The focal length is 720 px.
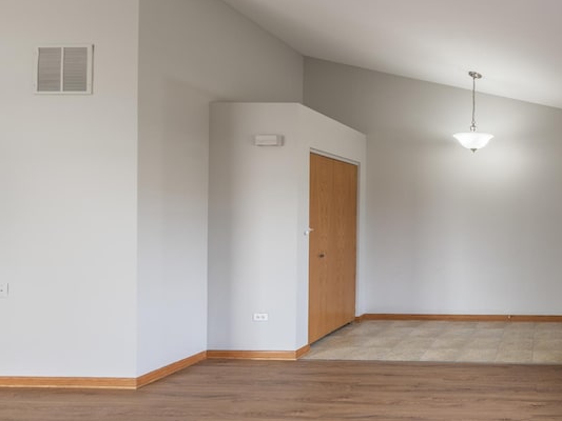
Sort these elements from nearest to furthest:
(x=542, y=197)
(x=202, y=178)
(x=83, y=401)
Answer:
(x=83, y=401) → (x=202, y=178) → (x=542, y=197)

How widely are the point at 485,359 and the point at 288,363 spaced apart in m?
1.75

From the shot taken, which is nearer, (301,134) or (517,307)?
(301,134)

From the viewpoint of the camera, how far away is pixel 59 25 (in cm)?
531

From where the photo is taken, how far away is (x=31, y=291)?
533cm

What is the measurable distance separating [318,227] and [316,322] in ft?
3.05

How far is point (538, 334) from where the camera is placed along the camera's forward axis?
757 cm

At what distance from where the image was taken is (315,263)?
6.98 metres

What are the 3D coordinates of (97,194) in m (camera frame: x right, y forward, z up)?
(-1.36, 5.33, 0.12)

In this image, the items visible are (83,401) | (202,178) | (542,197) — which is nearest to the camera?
(83,401)

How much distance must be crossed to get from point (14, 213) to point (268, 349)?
8.11 ft

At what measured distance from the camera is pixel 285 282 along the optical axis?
638 cm

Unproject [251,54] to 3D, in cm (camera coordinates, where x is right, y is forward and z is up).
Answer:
(-30, 722, 158)

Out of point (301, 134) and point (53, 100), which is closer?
point (53, 100)

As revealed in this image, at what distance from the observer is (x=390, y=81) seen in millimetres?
8700

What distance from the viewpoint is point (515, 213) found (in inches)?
332

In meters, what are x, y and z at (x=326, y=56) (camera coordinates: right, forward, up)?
(0.54, 8.47, 1.83)

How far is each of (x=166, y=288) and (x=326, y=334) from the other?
7.29 ft

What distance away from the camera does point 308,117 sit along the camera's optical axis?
660 centimetres

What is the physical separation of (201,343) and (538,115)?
4.82 metres

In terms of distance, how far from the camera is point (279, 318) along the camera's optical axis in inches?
252

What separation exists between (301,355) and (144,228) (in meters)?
2.00
